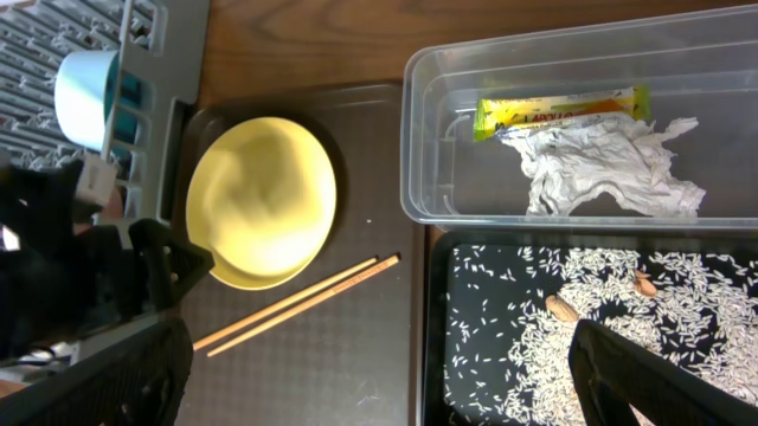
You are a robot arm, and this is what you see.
Prompt: Is the yellow plate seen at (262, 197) at a distance of less than 200 mm from the tips of the gripper fingers?
Response: No

